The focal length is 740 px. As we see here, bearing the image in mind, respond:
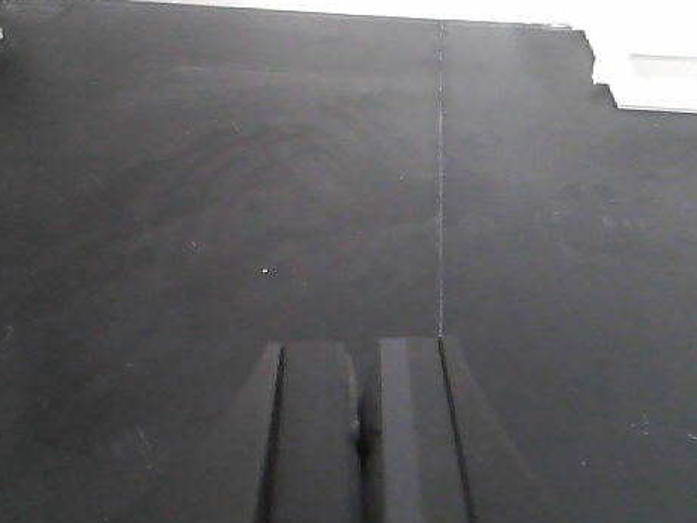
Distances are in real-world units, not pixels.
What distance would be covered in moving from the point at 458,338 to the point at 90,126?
32.1cm

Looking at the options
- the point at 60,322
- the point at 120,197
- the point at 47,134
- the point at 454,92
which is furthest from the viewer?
the point at 454,92

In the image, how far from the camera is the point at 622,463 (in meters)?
0.297

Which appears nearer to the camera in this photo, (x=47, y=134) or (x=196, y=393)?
(x=196, y=393)

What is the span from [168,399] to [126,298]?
0.074 metres

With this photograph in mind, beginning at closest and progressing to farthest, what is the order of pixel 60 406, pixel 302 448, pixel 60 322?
1. pixel 302 448
2. pixel 60 406
3. pixel 60 322

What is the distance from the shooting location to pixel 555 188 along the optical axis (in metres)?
0.469

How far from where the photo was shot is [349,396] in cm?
9.8

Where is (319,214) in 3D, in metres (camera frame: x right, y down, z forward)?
(-0.017, -0.028, 0.438)

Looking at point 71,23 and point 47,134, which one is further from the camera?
point 71,23

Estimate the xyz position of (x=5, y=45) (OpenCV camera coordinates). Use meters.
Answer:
(-0.304, -0.191, 0.648)

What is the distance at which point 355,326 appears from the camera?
14.13 inches

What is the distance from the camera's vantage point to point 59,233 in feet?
1.364

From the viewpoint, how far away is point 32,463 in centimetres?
29.2

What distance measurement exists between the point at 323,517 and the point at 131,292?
316 millimetres

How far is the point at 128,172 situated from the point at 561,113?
32.3cm

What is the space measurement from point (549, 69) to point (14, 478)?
522 mm

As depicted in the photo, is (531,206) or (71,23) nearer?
(531,206)

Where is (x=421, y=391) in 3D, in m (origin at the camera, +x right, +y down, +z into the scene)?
(0.010, 0.017, 0.098)

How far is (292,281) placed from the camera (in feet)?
1.267

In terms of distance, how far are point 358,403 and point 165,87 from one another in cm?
53.2

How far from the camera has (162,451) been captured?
11.71 inches

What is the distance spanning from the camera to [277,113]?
0.552 m
